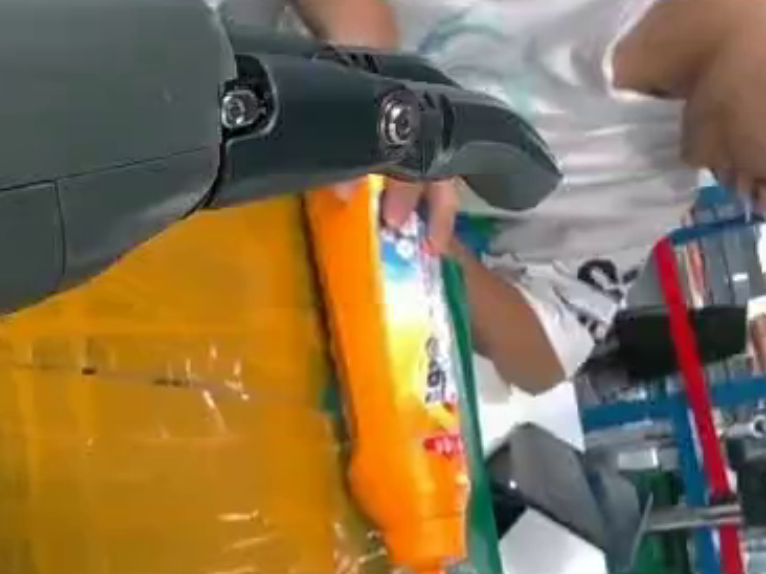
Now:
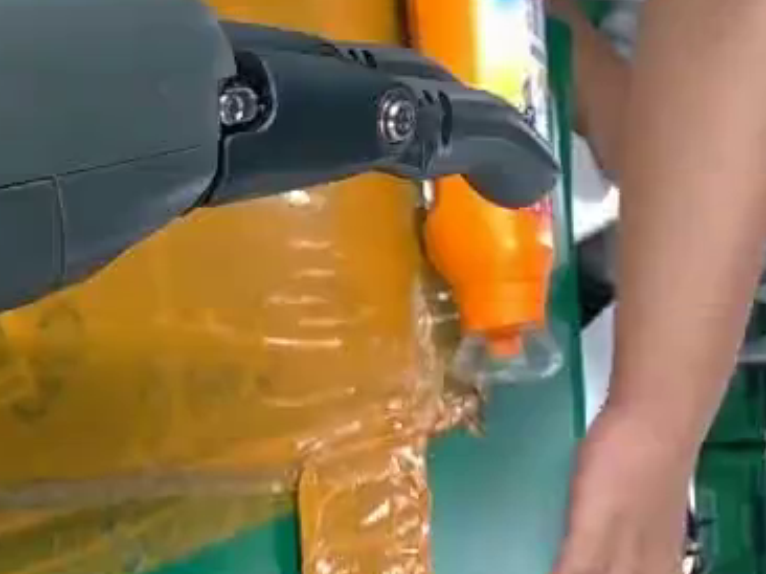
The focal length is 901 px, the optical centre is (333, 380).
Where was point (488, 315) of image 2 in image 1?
[413, 549]
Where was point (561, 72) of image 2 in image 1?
[459, 302]
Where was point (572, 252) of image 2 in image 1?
[482, 465]
